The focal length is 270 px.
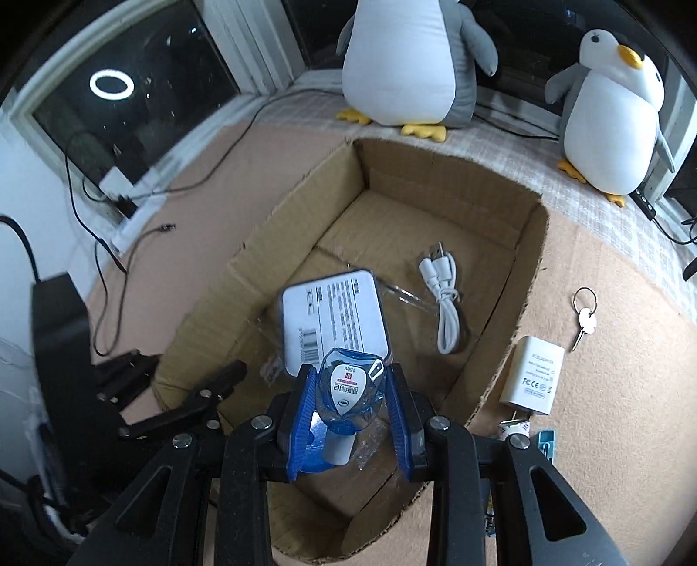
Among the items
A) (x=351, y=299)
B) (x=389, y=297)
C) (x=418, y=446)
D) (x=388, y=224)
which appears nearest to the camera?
(x=418, y=446)

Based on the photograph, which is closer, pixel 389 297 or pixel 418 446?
pixel 418 446

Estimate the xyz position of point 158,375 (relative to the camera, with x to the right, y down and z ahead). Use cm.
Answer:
(-13.4, 5.1, 15.0)

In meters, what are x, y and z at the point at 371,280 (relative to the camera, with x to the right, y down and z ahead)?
(0.014, -0.015, 0.179)

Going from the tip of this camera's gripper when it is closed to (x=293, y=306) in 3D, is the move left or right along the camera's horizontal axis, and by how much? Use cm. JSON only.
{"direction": "left", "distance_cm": 3.9}

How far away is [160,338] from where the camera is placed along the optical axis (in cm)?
24.0

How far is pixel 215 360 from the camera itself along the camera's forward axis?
0.195m

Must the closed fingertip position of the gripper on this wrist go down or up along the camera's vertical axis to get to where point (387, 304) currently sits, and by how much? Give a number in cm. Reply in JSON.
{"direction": "up", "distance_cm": 3.5}

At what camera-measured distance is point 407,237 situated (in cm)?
21.4

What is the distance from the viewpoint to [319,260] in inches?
8.89

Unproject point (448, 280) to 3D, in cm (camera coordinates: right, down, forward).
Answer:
(6.8, -1.5, 17.6)

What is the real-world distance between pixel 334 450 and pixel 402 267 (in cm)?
13.9

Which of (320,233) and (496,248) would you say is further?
(320,233)

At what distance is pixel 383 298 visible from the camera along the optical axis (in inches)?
7.84

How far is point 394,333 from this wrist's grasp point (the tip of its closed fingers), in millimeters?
67

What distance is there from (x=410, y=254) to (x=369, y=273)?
0.152ft

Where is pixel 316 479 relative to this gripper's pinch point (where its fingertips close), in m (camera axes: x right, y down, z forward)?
(-0.024, 0.086, 0.027)

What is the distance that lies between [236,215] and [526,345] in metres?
0.309

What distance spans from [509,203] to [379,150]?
114 mm

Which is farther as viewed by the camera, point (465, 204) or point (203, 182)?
point (203, 182)

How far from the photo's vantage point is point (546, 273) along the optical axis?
0.182m

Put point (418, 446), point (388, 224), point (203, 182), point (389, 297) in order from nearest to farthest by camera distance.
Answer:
point (418, 446) < point (389, 297) < point (388, 224) < point (203, 182)

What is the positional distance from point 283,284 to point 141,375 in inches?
5.48

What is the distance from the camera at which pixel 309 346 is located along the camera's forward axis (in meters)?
0.167

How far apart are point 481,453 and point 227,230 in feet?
0.995

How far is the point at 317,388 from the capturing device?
114 mm

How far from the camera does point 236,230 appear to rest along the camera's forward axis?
270mm
